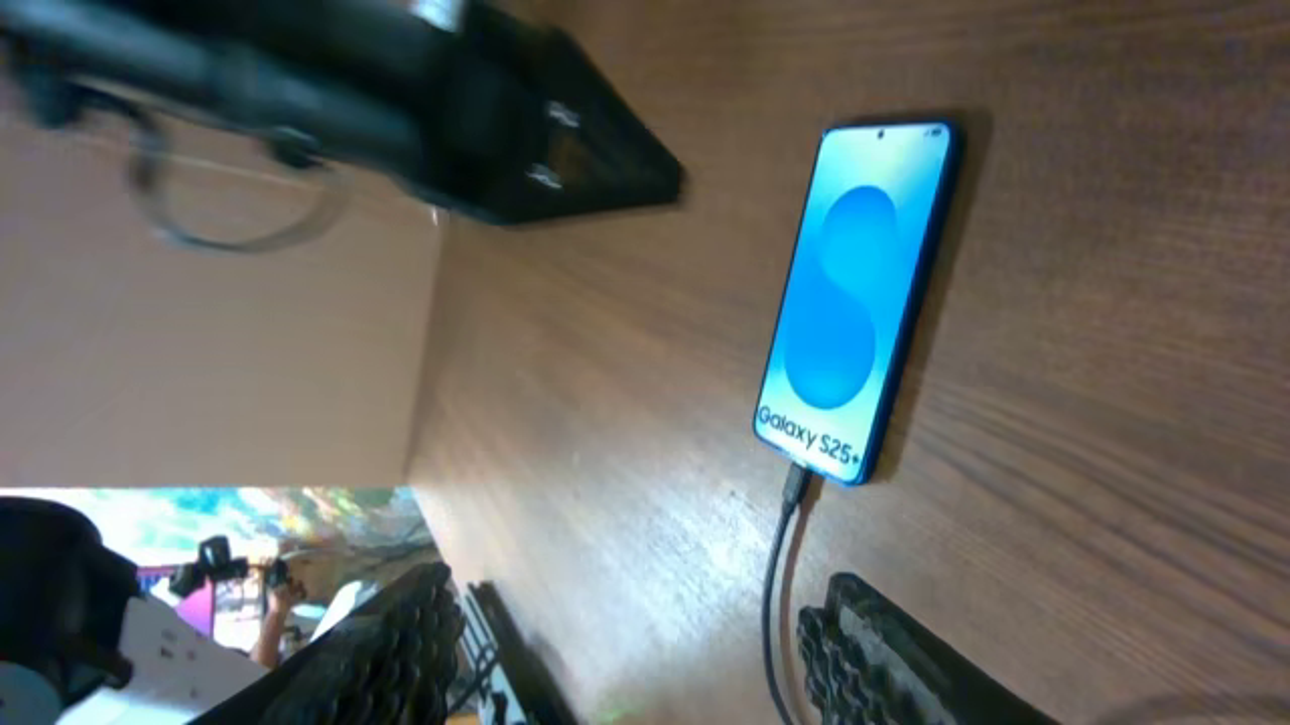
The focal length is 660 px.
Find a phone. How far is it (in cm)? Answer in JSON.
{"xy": [883, 164], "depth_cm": 28.7}
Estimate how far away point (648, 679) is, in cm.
41.9
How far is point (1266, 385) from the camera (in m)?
0.184
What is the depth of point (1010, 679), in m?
0.234
